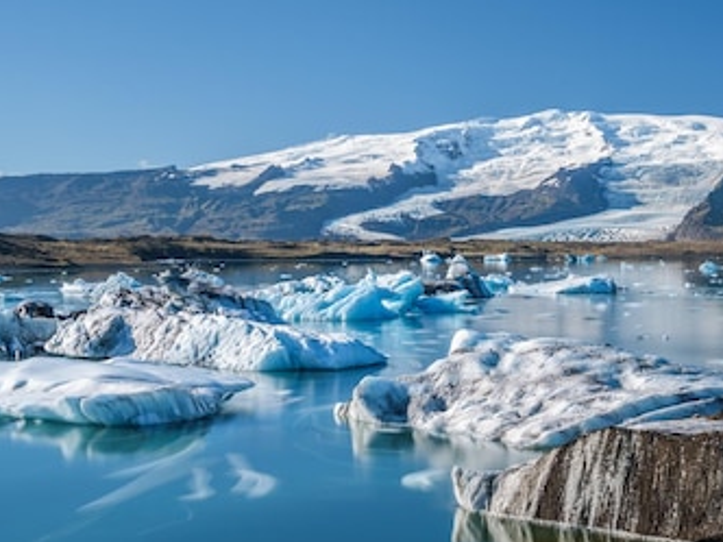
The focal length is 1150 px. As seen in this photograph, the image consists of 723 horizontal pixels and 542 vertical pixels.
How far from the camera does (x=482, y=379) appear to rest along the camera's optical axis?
1251 cm

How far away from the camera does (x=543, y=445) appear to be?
426 inches

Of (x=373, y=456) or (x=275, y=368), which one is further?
(x=275, y=368)

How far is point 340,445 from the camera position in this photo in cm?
1208

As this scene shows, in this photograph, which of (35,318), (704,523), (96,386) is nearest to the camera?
(704,523)

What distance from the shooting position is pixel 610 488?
8.01 metres

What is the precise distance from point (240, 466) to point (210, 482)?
62 cm

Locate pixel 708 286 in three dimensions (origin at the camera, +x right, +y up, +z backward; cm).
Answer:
(1389, -60, -4512)

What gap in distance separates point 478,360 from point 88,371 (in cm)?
526

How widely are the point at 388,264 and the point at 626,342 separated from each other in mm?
55960

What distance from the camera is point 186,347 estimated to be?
19.3 metres

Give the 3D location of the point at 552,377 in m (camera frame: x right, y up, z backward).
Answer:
(1.99, -1.12, -11.91)

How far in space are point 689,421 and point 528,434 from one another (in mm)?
2579

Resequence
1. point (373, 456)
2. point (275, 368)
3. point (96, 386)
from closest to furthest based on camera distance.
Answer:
point (373, 456), point (96, 386), point (275, 368)

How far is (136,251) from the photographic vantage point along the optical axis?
265ft

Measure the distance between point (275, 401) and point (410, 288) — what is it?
676 inches

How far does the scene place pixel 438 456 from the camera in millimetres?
11100

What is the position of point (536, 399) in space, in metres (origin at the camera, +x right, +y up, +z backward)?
(1.78, -1.30, -11.55)

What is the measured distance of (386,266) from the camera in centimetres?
7524

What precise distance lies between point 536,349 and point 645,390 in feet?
5.94

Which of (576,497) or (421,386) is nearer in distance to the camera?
(576,497)

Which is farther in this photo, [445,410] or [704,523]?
[445,410]

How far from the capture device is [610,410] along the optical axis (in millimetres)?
10522
